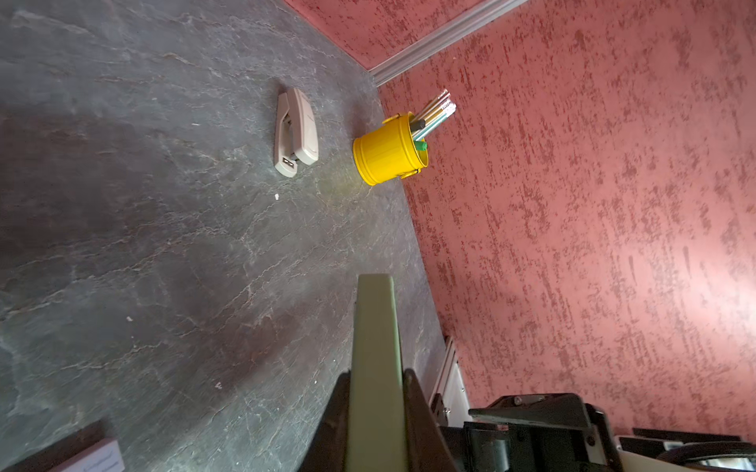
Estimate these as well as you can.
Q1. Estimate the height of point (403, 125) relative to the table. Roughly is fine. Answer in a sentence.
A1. Measured up from the table, point (403, 125) is at 10cm.

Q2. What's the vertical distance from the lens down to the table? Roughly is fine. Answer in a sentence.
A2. The camera is 23cm above the table.

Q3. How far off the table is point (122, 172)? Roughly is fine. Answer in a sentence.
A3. Point (122, 172) is 0cm above the table.

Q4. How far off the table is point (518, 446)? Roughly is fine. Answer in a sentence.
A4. Point (518, 446) is 19cm above the table.

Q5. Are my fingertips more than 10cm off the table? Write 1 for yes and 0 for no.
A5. 1

